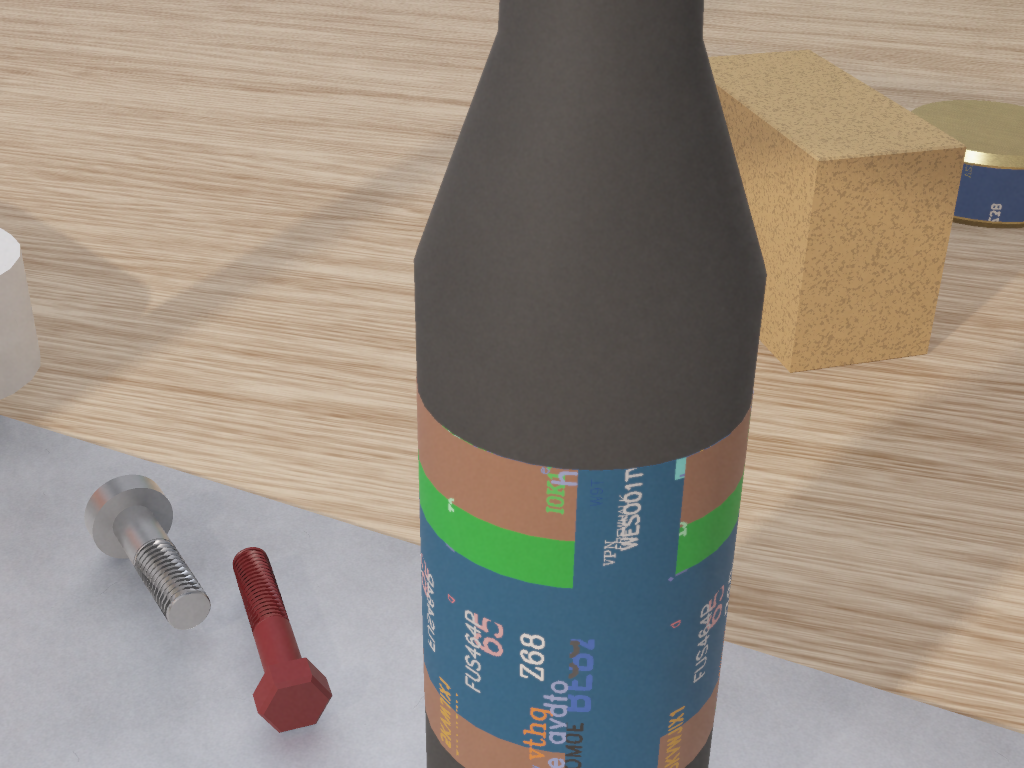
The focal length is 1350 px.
Tell me the distance from the viewpoint to the spot at pixel (987, 225). Use centimetres. Number only. Answer: 61.5
Tell me the distance from the viewpoint to the box @ (839, 208). Use centimetres. Number only. Answer: 46.8
Tell me the distance from the viewpoint to the bolt @ (286, 673). Use centimetres. Number only. Answer: 32.0
Tell me the distance from the viewpoint to the spot at pixel (825, 602). Use centimetres. Number only. Answer: 38.4
Tell me the distance from the viewpoint to the spot at pixel (223, 0). Use centimetres. Number only. Answer: 94.5
Tell me the distance from the viewpoint to the spot at pixel (541, 70). Use centimetres. Number only. Answer: 20.1
